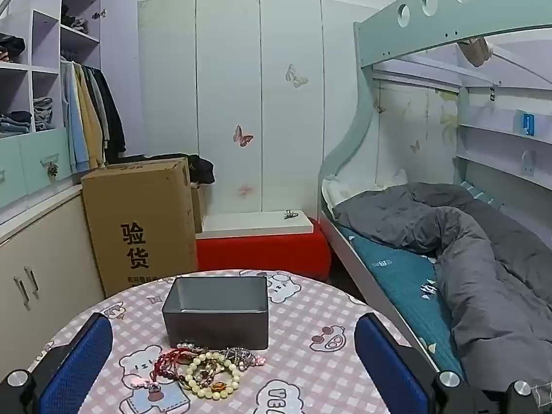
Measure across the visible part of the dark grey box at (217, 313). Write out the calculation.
Actual span: about 13.8 cm
Endpoints: (163, 313), (268, 313)
Apparent span = 268 - 163 = 105 px
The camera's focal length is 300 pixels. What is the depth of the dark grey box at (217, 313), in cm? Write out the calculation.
Distance = focal length * actual span / apparent span = 300 * 13.8 / 105 = 39.4 cm
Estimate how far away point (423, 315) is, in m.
0.804
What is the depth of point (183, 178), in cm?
132.2
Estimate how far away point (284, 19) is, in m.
1.501
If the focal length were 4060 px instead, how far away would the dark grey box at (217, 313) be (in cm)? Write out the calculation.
Distance = focal length * actual span / apparent span = 4060 * 13.8 / 105 = 533.6 cm
